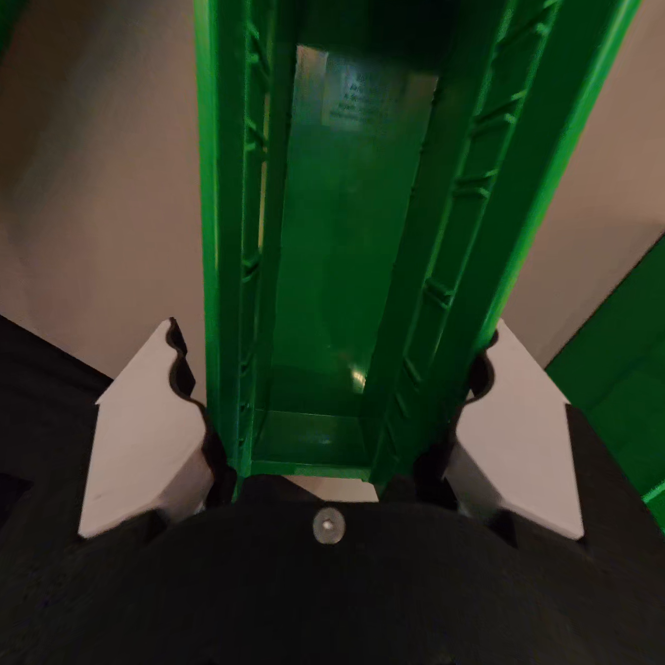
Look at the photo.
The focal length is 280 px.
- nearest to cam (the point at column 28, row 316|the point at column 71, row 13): the point at column 71, row 13
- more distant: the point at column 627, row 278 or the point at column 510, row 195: the point at column 627, row 278
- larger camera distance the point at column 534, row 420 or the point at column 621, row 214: the point at column 621, row 214
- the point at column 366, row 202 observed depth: 16 cm
